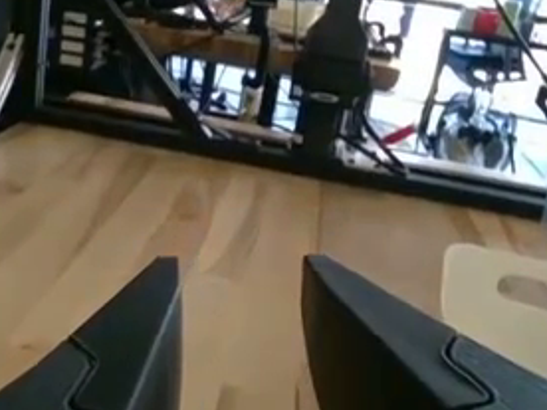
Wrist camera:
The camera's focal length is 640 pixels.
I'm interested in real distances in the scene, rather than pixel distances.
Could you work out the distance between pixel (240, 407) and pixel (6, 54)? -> They're about 0.53 m apart.
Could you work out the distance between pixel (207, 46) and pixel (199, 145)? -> They're about 0.99 m apart.
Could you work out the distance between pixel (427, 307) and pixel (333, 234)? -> They're about 0.13 m apart.
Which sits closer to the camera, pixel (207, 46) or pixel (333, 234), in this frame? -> Pretty sure it's pixel (333, 234).
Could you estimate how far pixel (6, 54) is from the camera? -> 0.71 m.
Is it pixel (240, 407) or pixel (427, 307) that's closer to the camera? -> pixel (240, 407)
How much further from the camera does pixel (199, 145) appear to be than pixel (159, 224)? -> By about 0.20 m.
